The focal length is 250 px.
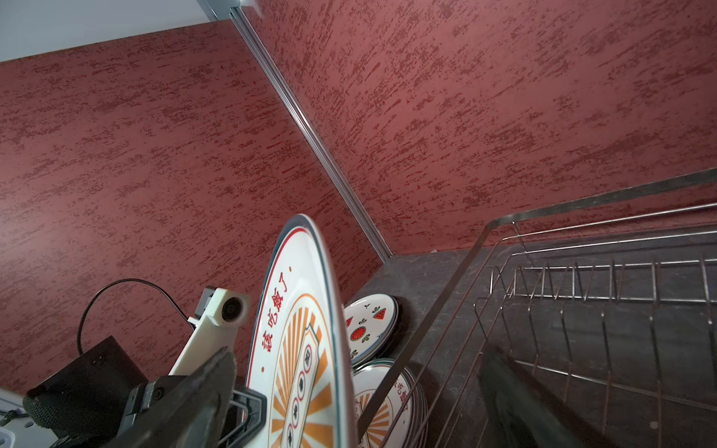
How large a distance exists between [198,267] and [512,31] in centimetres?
81.8

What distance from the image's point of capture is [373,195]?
0.844 m

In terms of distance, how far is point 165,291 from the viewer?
23.53 inches

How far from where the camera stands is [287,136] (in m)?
0.863

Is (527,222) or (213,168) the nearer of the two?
(527,222)

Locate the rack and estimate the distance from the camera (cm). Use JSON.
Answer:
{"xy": [582, 310], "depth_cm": 33.1}

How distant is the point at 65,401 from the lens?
20.6cm

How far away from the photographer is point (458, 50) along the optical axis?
1.457ft

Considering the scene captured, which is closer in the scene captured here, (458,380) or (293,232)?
(293,232)

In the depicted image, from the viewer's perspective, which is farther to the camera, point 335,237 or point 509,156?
point 335,237

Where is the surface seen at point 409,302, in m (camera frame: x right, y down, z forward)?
(0.132, 0.188, 0.597)

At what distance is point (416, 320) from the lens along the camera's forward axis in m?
0.524

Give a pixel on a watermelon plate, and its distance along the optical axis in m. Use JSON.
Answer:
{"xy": [368, 329], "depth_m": 0.546}

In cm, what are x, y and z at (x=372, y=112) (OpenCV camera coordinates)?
(4.7, -25.8, 66.1)

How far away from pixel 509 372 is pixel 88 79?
0.968m

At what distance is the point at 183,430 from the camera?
7.1 centimetres

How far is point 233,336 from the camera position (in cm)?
25.2

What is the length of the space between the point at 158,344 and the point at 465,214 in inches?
31.68

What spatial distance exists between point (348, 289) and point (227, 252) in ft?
1.330
